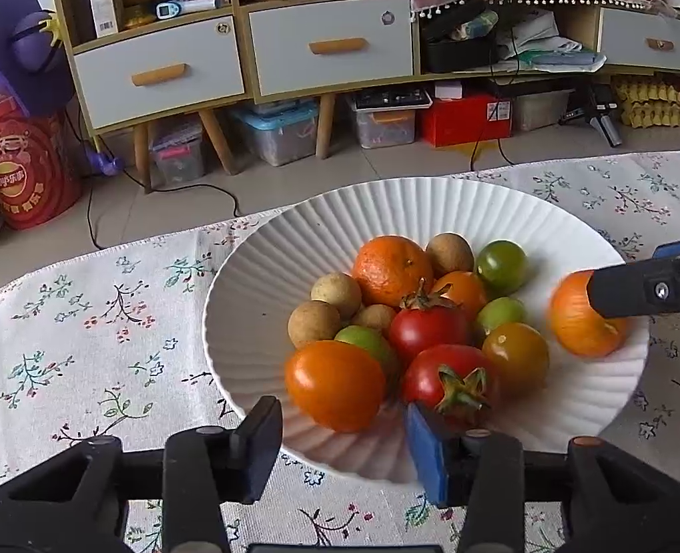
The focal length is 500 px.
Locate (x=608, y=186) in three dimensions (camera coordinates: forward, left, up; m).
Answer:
(0.376, -0.229, 0.079)

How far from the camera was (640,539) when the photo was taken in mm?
54

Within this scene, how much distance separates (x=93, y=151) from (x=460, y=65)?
923mm

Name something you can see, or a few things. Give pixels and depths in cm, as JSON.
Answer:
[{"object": "orange fruit", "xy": [586, 323], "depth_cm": 17.9}, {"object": "white ribbed plate", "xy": [253, 293], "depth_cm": 24.9}, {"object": "orange tomato", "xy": [336, 387], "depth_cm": 17.1}, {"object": "mandarin", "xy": [393, 270], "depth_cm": 24.0}]

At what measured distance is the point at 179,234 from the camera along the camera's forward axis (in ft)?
1.166

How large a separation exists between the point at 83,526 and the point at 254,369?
0.146 metres

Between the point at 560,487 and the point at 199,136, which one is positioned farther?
the point at 199,136

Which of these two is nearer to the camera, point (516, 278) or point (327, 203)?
point (516, 278)

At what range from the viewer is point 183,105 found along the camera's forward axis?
1026mm

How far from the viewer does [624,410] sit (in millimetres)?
203

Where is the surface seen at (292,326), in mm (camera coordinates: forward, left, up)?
(222, 21, -22)

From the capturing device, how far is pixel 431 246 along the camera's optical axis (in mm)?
262

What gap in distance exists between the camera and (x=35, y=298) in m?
0.321

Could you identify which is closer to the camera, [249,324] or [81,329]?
[249,324]

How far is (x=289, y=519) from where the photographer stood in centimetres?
18.6

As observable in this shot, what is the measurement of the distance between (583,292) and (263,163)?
3.661 ft

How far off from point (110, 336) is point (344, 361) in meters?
0.178

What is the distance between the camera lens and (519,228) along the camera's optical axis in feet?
0.909
